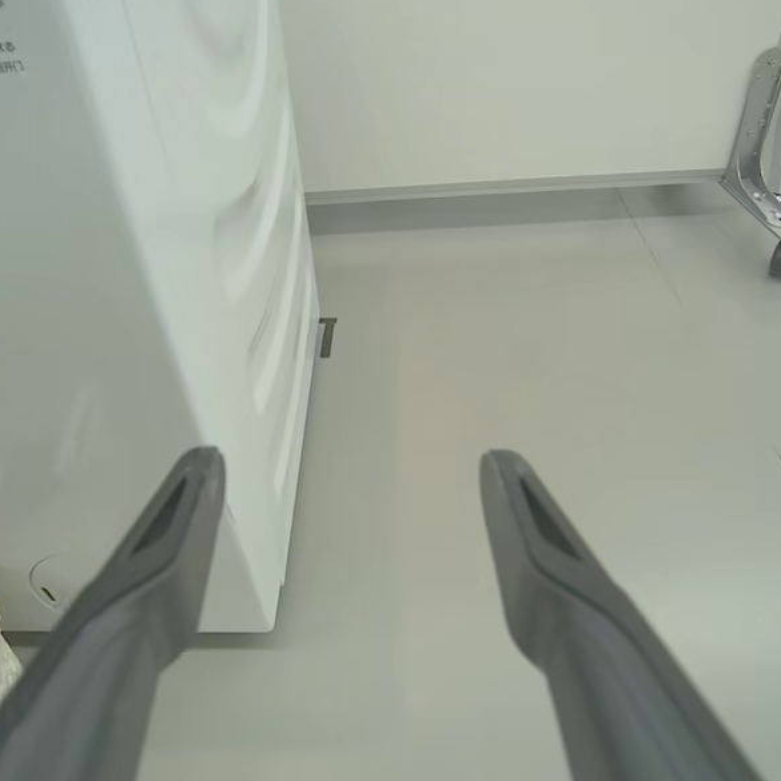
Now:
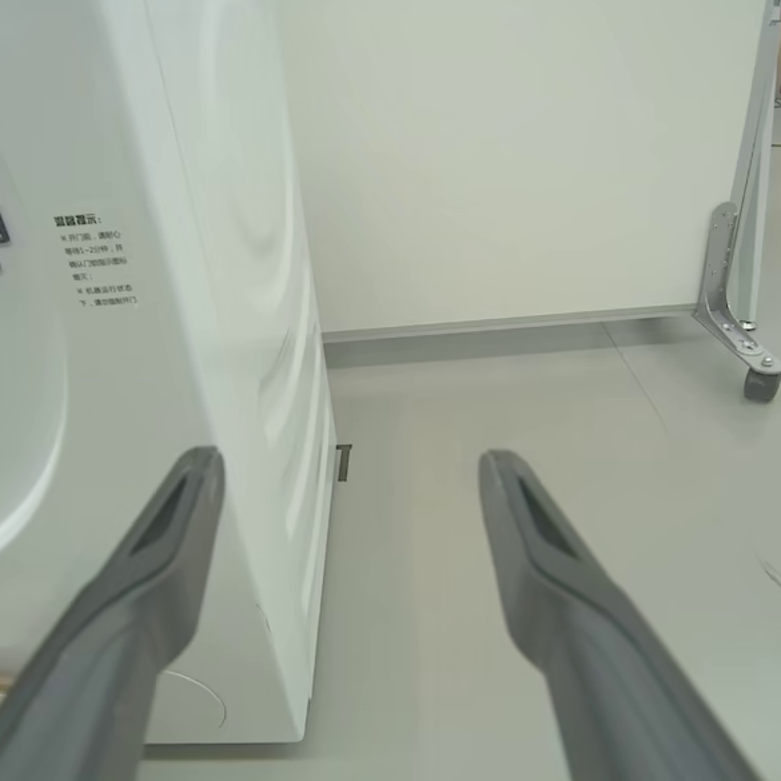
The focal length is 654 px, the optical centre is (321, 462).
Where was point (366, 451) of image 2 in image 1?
[353, 327]
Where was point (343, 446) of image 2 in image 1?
[327, 320]
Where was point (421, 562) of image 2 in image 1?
[406, 447]
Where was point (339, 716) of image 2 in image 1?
[312, 607]
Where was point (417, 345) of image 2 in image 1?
[412, 212]
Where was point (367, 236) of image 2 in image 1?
[359, 75]
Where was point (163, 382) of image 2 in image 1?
[72, 192]
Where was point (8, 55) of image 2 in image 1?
out of view
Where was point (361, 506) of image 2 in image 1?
[344, 384]
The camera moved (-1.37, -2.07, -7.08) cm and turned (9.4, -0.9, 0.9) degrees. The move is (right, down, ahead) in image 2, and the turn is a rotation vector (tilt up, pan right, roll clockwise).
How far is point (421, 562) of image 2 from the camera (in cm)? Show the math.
Same point in image 1: (406, 447)
Lens distortion: small
With the camera's turn undone = (406, 447) rotated by (-9.4, 0.9, -0.9) degrees = (418, 554)
Parallax in y = 554 − 562 = -8 px, too small to triangulate
Depth ≈ 76.8 cm
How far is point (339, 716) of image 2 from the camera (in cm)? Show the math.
Same point in image 1: (312, 607)
Lens distortion: small
With the camera's turn undone = (312, 607) rotated by (-9.4, 0.9, -0.9) degrees = (325, 725)
Parallax in x = 325 − 339 = -14 px
Pixels from centre = 325 − 321 = 4 px
Depth = (focal length × move right − pixels from centre × move ahead) / parallax = (654 × (-1.37) − 4 × (-7.08)) / (-14) = (-895.98 − (-28.32)) / (-14) = -867.66 / (-14) = 62.0 cm
